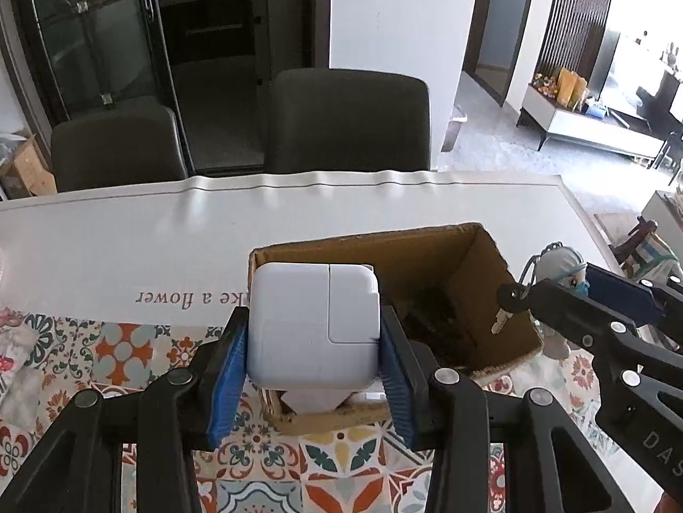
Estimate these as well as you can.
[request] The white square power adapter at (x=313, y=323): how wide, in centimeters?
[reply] About 4.3cm
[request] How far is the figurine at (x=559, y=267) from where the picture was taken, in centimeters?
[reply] About 11.1cm
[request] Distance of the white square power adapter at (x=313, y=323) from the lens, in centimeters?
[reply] About 10.2cm
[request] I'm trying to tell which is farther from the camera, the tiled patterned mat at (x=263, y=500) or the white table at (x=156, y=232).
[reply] The white table
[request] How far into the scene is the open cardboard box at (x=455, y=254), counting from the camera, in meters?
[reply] About 0.336m
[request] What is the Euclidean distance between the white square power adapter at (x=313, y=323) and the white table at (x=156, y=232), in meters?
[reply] About 0.479m
